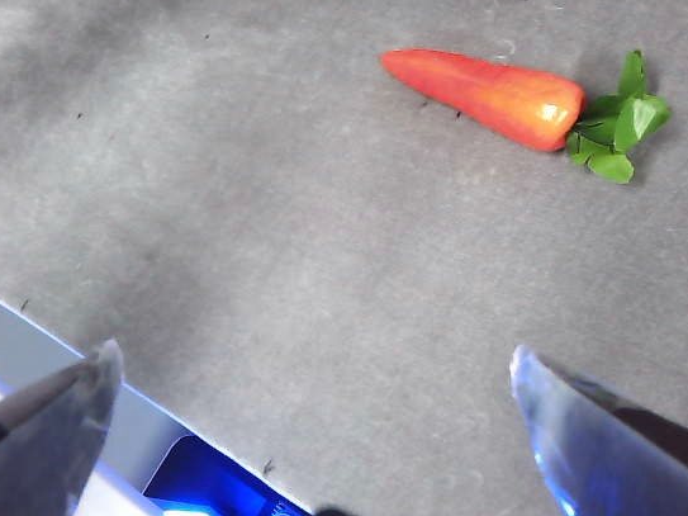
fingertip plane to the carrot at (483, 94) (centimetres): 24
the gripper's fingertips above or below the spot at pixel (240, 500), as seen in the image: above
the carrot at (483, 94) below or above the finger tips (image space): above
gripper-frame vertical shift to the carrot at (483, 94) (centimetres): up 4
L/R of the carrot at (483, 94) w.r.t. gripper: right
